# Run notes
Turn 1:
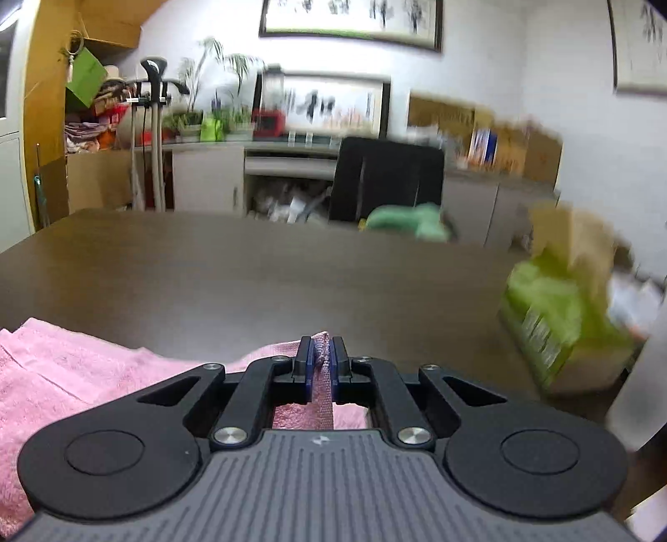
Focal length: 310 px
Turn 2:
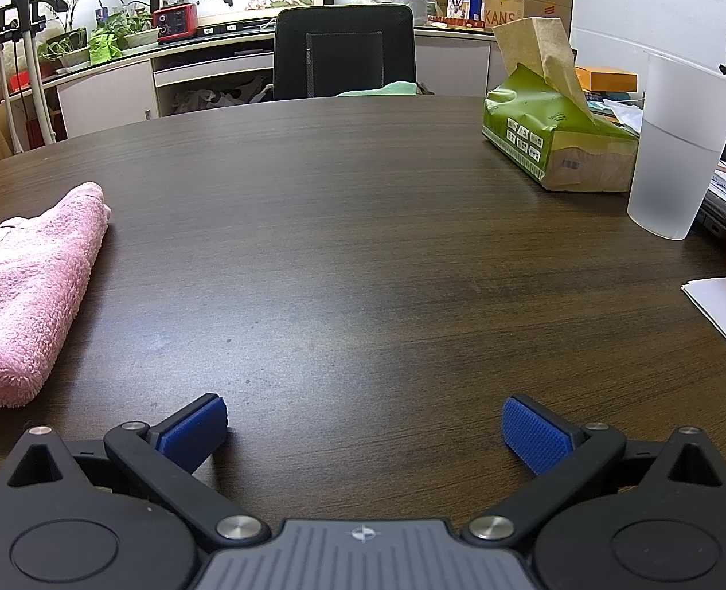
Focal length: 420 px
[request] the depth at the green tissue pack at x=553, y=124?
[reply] 1.0 ft
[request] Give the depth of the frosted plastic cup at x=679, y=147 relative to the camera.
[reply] 0.7 ft
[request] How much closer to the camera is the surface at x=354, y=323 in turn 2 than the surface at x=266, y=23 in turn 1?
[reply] 4.4 ft
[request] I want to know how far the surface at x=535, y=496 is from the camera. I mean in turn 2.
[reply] 0.2 ft
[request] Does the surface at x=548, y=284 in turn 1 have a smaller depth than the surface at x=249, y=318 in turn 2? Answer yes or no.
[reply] no
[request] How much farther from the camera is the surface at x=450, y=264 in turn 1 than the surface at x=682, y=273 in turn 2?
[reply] 0.6 ft
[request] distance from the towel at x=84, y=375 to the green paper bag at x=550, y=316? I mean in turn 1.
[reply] 1.2 ft
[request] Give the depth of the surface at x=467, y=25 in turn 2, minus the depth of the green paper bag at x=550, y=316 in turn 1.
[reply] 4.1 ft
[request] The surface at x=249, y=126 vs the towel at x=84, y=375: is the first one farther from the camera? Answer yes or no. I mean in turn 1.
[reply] yes
